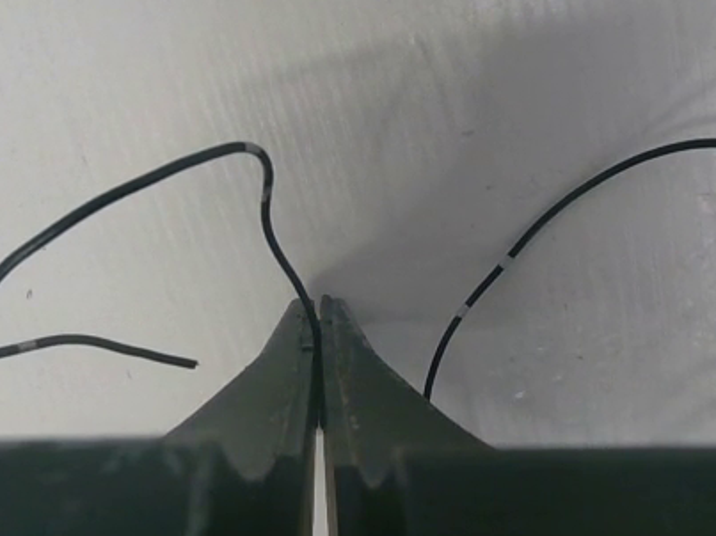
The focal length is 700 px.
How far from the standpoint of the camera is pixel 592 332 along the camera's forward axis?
5.25 inches

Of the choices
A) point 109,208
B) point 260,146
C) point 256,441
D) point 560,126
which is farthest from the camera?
point 109,208

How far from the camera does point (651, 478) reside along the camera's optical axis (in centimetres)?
3.4

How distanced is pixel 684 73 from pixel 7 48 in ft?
0.479

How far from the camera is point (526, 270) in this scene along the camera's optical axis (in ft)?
0.438

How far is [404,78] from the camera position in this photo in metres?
0.128

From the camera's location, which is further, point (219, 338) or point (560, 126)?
point (219, 338)

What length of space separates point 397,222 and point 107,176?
72 mm

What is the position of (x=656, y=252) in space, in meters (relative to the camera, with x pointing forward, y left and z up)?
(0.124, -0.052, 0.003)

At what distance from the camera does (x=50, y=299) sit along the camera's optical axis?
7.24 inches

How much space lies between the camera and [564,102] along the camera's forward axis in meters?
0.120

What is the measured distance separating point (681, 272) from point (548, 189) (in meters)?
0.027

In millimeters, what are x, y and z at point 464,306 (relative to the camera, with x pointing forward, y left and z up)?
(141, -21, -8)

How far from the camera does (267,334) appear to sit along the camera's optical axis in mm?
162

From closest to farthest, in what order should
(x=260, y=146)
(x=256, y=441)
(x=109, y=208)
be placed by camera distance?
(x=256, y=441)
(x=260, y=146)
(x=109, y=208)

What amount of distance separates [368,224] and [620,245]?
0.157ft

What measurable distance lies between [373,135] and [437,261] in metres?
0.028

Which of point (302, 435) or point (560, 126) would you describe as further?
point (560, 126)

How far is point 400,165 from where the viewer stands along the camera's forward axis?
135mm

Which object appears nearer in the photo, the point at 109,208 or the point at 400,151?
the point at 400,151

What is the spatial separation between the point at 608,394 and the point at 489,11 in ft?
0.248

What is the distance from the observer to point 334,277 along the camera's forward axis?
5.88 inches

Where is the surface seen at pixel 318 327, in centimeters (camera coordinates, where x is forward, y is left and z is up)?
(12.6, 0.7, -1.1)
